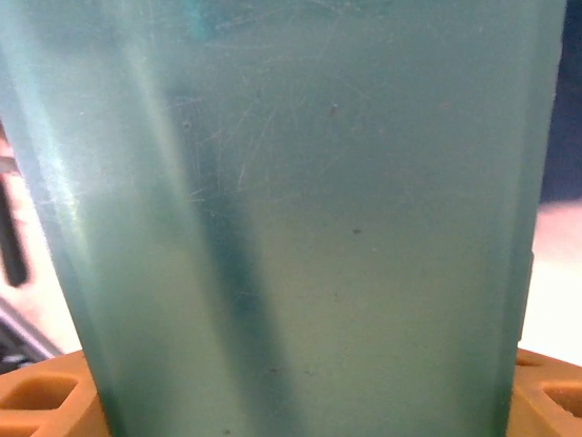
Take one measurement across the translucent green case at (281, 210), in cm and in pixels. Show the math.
Actual size ~ 7.1 cm
Edges: (37, 210), (536, 210)
Size in the image = 536 - 37 = 499 px
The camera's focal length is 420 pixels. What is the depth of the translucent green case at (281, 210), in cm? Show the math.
Depth = focal length * actual size / size in the image = 420 * 7.1 / 499 = 6.0 cm
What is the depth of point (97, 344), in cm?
6.4
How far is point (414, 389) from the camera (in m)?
0.066
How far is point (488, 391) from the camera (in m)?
0.066
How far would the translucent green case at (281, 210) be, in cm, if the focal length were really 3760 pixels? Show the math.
Depth = focal length * actual size / size in the image = 3760 * 7.1 / 499 = 53.5 cm
